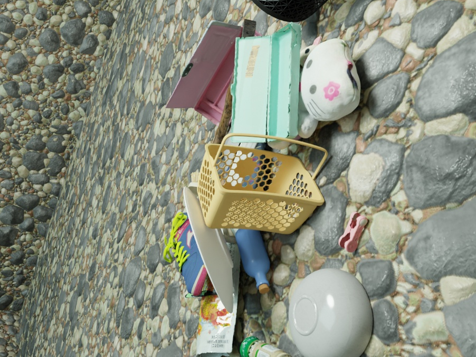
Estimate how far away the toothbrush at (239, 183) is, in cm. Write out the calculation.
Edge pixels: (237, 158), (237, 227)
Actual size across the line of sight ≈ 14.4 cm
Size in the image = 227 − 158 = 69 px
Focal length ≈ 480 px
Depth = focal length × actual size / size in the image = 480 × 14.4 / 69 = 100.2 cm
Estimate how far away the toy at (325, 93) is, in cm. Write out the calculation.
Edge pixels: (315, 39), (311, 136)
Actual size across the line of sight ≈ 15.9 cm
Size in the image = √((315 − 311)² + (136 − 39)²) = 97 px
Depth = focal length × actual size / size in the image = 480 × 15.9 / 97 = 78.7 cm
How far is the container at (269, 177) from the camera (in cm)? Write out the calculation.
Edge pixels: (197, 195), (322, 195)
Actual size across the line of sight ≈ 20.3 cm
Size in the image = 322 − 197 = 125 px
Depth = focal length × actual size / size in the image = 480 × 20.3 / 125 = 78.0 cm
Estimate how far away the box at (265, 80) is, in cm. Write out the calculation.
Edge pixels: (289, 23), (284, 137)
Actual size across the line of sight ≈ 19.0 cm
Size in the image = √((289 − 284)² + (137 − 23)²) = 114 px
Depth = focal length × actual size / size in the image = 480 × 19.0 / 114 = 80.0 cm
